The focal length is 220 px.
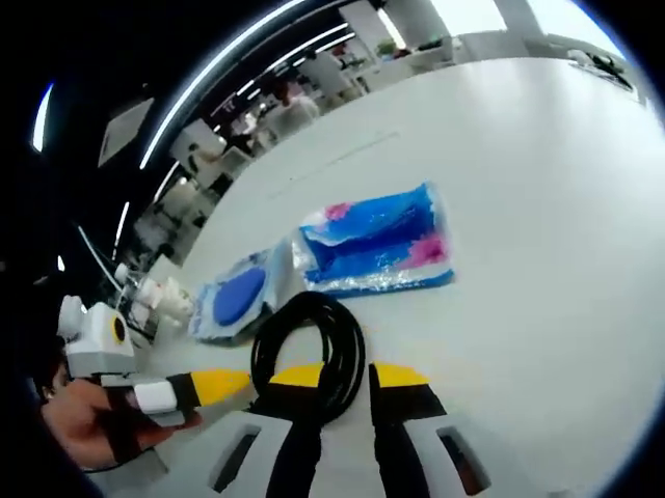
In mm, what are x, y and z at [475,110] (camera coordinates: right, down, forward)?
(219, -246, 253)

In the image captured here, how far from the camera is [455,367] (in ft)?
0.340

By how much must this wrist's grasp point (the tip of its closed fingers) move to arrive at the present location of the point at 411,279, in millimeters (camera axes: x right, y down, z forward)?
(38, -40, 25)

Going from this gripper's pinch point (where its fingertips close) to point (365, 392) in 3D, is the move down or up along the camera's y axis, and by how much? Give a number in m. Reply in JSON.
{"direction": "down", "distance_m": 0.031}

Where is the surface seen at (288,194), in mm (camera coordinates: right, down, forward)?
(-102, -120, 393)

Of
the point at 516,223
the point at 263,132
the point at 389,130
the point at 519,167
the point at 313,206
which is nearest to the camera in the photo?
the point at 516,223

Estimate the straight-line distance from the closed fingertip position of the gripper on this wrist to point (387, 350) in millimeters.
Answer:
20

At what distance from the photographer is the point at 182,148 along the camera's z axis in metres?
2.729

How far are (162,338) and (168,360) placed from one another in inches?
5.09

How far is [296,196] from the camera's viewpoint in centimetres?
36.3

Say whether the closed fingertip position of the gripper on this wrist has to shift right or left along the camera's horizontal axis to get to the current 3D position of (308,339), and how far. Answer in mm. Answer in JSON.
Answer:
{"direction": "left", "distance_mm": 40}

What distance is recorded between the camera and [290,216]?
1.070 ft

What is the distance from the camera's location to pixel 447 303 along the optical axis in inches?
5.15

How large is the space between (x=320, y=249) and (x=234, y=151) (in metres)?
2.853

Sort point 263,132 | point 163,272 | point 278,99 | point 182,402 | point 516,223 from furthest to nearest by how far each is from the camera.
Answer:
point 263,132 → point 278,99 → point 163,272 → point 516,223 → point 182,402

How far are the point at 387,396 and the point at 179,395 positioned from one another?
0.144m

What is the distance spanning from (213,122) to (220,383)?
12.897ft

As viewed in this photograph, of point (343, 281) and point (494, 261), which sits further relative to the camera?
point (343, 281)

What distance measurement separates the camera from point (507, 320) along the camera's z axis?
0.331ft

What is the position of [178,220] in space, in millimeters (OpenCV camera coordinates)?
(-3328, -771, 3492)

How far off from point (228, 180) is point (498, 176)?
10.456 feet

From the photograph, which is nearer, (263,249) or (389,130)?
(263,249)

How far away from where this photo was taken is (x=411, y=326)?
135 mm

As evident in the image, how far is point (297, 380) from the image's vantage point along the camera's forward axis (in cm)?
7.4

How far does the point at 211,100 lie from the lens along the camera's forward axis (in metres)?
2.366

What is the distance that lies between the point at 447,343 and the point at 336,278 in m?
0.105

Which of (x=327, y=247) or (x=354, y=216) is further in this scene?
(x=354, y=216)
